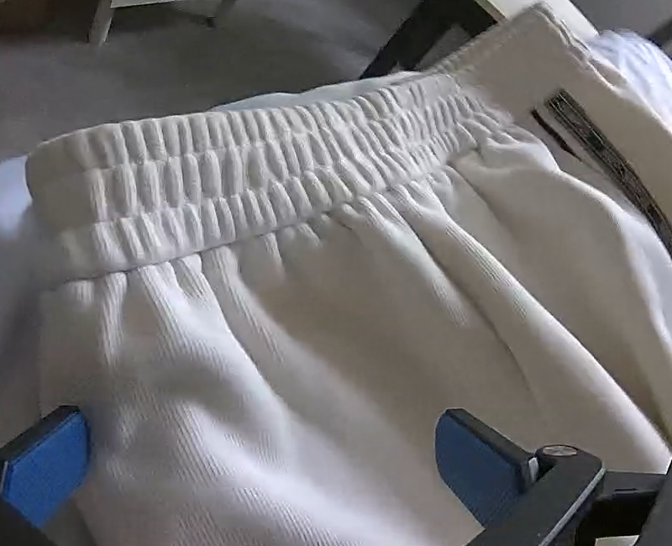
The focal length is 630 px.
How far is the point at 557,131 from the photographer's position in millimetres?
359

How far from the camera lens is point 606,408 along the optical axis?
20.8 centimetres

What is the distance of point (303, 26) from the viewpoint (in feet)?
4.942

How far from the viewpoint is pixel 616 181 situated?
349 millimetres

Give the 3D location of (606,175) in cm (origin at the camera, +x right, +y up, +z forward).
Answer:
(16.4, 5.7, 35.0)

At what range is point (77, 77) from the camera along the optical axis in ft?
3.661

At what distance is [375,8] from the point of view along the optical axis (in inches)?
66.77

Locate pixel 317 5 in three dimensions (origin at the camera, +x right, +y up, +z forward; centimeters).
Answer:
(-3.7, 71.0, 157.1)

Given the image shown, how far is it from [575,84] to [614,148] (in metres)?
0.046

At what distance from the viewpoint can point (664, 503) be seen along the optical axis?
3.14 inches

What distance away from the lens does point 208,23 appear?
1.350 meters
